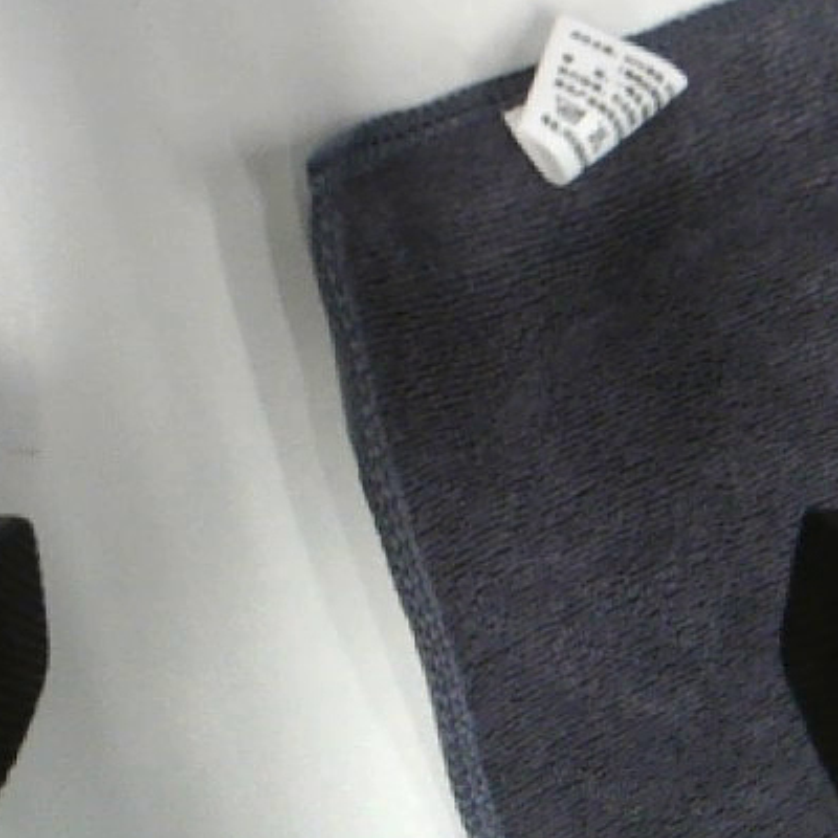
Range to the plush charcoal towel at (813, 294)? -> 17.7 centimeters
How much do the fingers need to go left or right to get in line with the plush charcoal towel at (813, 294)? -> 6.9 centimeters right
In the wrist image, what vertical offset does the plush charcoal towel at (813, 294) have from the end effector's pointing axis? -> 1.3 centimeters up
